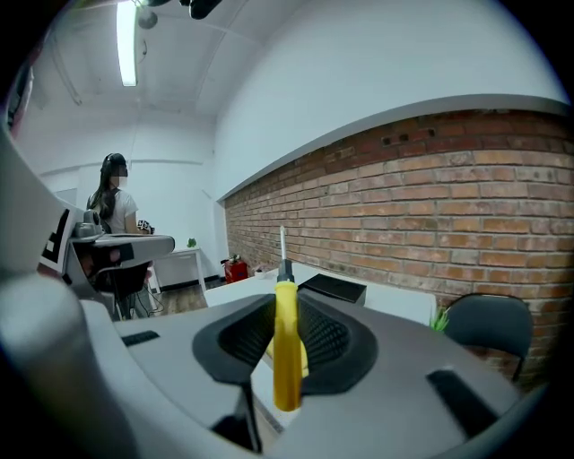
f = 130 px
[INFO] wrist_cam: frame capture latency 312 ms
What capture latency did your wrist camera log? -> 312 ms
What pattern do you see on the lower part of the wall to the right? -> Rows of reddish-brown bricks
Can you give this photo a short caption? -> Gripper holding a yellow-handled screwdriver
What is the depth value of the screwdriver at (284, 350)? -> 8.6 cm
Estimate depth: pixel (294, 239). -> 92.5 cm
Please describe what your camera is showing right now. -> My black gripper fingers are holding a yellow-handled tool in a room with white tables, a brick wall, a dark chair and a person with long dark hair in the background.
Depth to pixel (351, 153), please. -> 56.6 cm
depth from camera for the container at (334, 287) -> 41.7 cm
